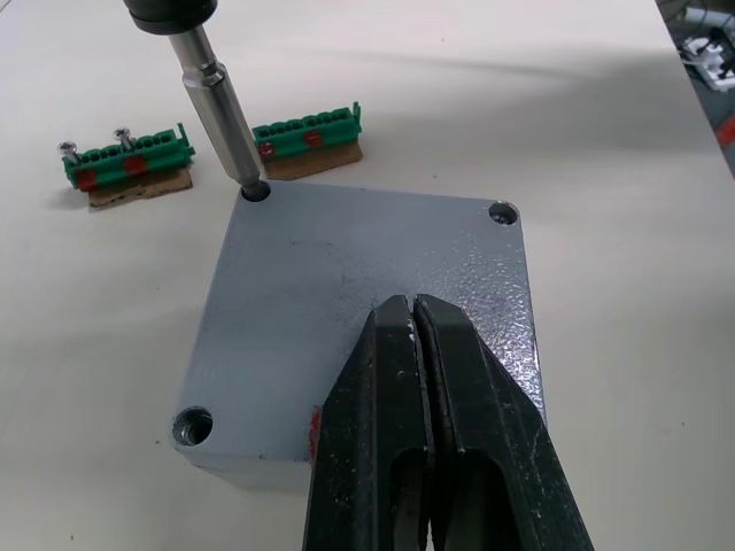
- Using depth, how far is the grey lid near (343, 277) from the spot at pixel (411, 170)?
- 0.099 m.
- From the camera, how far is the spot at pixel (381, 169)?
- 0.192 m.
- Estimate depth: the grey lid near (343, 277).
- 0.106 m.
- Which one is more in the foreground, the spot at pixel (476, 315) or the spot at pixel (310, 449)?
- The spot at pixel (310, 449).
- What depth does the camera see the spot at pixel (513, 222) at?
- 0.122 m.
